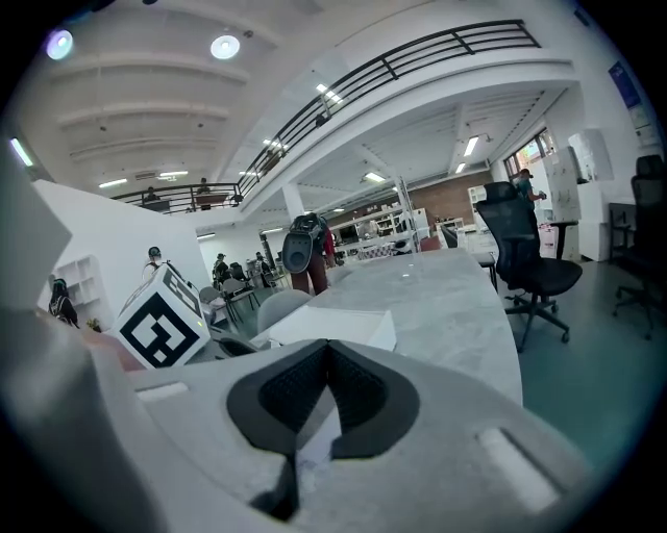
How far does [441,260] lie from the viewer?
0.704m

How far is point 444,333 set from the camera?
0.276 metres

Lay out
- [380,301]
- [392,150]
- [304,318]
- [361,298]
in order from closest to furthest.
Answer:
[304,318]
[380,301]
[361,298]
[392,150]

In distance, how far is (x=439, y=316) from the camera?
0.332 metres

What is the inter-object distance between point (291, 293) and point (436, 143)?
4343mm

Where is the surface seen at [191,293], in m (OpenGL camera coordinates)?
(-0.159, -0.032, -0.141)

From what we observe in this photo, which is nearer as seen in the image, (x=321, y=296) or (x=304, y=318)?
(x=304, y=318)

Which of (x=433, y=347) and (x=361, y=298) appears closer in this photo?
(x=433, y=347)

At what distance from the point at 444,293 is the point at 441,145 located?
4362 millimetres

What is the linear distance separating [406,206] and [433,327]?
2.161 m

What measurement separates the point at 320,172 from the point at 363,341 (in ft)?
12.890

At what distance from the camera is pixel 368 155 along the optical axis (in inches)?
114.70

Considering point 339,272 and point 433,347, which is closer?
point 433,347

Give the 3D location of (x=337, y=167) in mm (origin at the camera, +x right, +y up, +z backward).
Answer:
(116, 2288, -3327)

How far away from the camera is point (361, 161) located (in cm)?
328.1

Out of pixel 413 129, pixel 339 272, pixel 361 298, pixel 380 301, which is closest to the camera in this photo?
pixel 380 301

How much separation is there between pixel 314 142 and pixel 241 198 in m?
3.556

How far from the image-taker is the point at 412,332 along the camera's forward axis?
319 mm

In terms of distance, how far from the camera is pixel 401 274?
70.9 cm

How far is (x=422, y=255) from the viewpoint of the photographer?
2.985 ft

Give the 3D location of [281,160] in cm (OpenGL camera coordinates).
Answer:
(-101.5, 210.9, -276.6)

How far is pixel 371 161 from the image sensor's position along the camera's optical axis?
3.184 metres

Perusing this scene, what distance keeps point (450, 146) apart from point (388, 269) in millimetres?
4349
